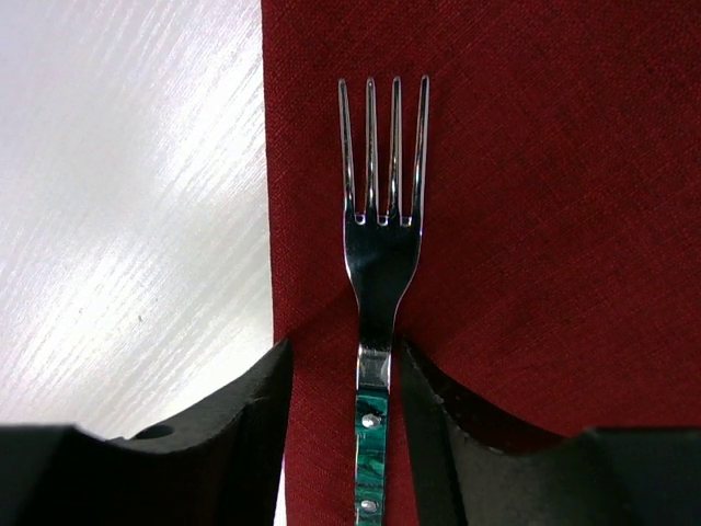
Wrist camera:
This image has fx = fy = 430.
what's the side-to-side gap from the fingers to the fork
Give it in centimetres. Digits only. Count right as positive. 1.3
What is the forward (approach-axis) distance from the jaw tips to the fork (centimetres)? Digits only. 1.0
